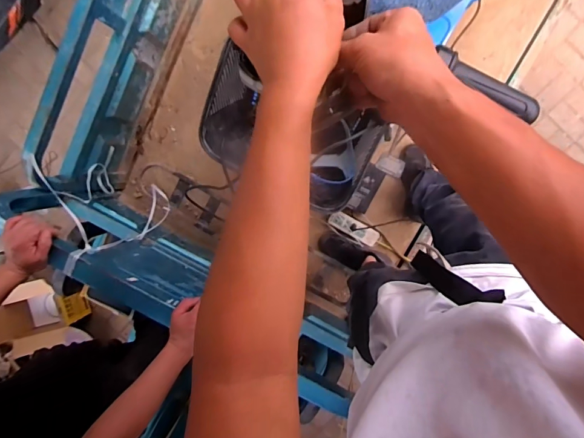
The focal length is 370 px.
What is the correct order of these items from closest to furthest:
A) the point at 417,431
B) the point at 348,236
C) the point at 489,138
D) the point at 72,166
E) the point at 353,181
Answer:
the point at 489,138 < the point at 417,431 < the point at 353,181 < the point at 72,166 < the point at 348,236

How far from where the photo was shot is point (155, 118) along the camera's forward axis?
133.2 cm

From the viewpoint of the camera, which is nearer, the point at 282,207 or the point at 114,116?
the point at 282,207

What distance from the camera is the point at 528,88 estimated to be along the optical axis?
173.0 cm

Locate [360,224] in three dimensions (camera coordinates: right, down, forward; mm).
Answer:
(241, 18, 1297)

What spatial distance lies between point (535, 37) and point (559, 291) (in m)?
1.30

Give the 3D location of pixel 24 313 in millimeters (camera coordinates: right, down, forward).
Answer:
(-1400, 492, 1945)

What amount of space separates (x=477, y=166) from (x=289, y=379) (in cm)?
21.3

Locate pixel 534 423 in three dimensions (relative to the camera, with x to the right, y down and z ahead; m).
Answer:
(0.148, 0.125, 0.226)

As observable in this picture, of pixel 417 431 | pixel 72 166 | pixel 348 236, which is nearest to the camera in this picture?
pixel 417 431

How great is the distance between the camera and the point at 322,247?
1.33 metres

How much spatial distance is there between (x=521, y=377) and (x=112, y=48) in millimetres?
1148

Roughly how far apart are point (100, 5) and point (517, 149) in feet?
3.35

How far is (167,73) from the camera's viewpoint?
1.30 meters

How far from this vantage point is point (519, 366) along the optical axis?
0.862 ft

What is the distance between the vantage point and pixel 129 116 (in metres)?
1.24

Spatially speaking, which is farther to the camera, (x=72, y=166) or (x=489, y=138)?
(x=72, y=166)

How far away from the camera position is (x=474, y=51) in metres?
1.19

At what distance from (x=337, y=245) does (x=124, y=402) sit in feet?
2.65

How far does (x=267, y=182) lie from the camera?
0.895 ft

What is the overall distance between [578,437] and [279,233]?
8.40 inches

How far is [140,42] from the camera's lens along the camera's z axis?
1128 millimetres

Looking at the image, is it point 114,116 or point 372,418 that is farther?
point 114,116
